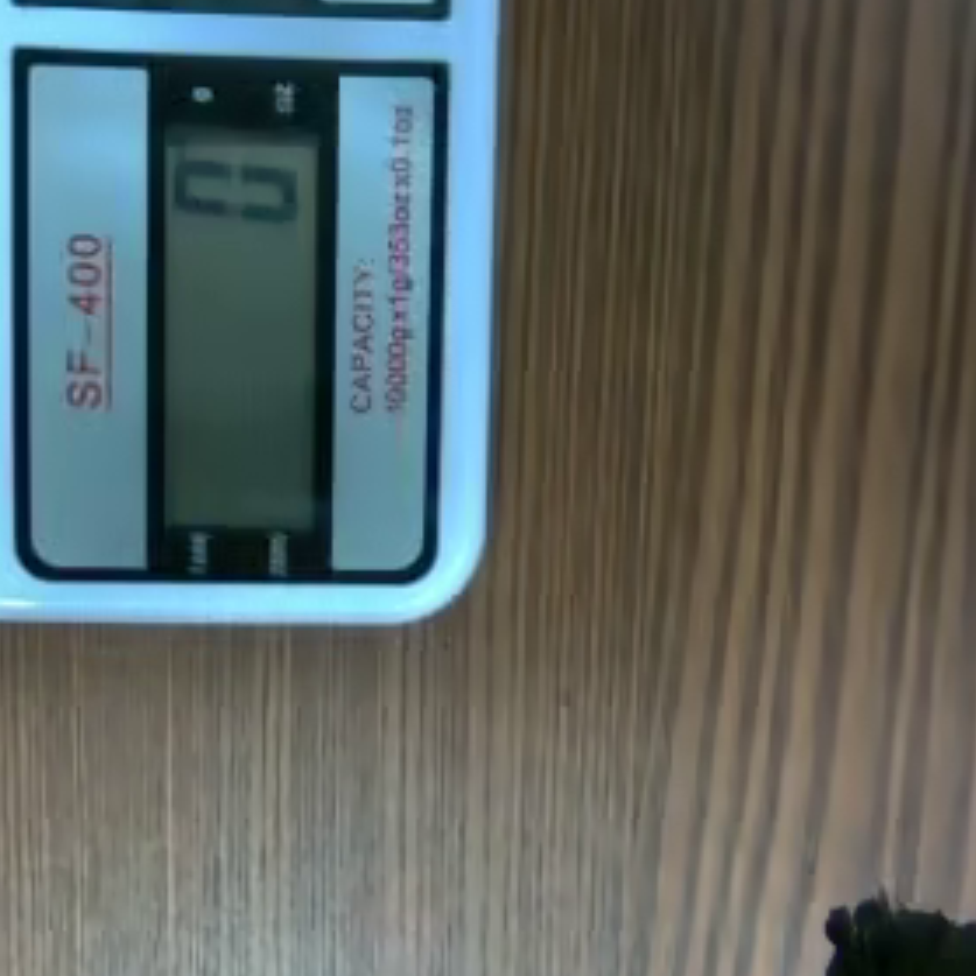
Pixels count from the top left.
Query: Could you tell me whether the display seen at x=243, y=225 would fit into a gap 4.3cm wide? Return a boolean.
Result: true
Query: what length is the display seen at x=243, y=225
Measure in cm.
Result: 5.2cm
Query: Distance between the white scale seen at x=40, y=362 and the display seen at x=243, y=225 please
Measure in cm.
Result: 3.2cm
